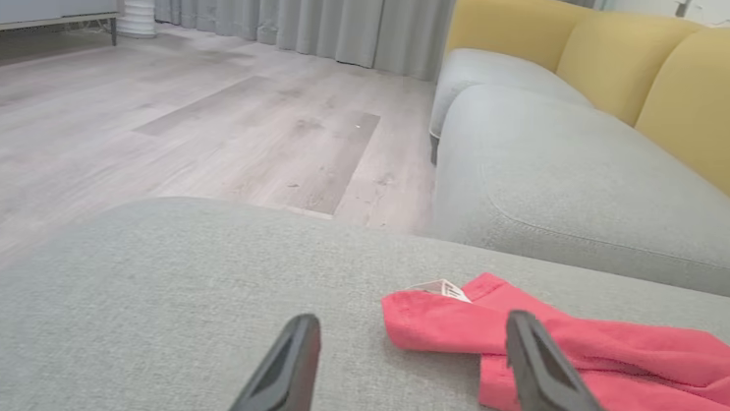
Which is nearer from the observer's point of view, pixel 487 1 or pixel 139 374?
pixel 139 374

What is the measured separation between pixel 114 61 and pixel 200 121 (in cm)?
96.0

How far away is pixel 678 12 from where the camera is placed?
214.3 centimetres

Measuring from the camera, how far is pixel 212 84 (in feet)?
8.053

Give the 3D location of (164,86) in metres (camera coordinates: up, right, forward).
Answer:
(0.512, -0.871, 2.291)

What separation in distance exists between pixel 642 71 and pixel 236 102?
5.280 feet

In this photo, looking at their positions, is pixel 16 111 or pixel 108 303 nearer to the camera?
pixel 108 303

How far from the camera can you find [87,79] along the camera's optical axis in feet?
7.131

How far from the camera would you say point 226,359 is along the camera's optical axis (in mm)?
266

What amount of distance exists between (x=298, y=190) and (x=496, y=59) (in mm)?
1406

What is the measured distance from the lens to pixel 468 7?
2.788 meters

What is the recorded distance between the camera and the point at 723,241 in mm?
661

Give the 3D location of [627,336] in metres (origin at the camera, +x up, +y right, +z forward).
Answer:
(-0.076, 0.154, 0.261)

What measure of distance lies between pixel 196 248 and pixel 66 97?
1.841m

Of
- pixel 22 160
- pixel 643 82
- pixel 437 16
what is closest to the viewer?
pixel 22 160

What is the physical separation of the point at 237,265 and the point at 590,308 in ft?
0.921

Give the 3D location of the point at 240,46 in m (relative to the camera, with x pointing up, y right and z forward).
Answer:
(1.068, -0.840, 3.580)

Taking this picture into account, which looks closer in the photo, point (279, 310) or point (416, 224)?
point (279, 310)

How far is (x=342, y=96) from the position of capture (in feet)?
8.900

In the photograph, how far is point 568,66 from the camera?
2.516 metres

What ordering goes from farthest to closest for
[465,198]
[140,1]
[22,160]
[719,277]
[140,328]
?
[140,1]
[22,160]
[465,198]
[719,277]
[140,328]

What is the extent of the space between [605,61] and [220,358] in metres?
2.085

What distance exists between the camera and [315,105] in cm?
244.3
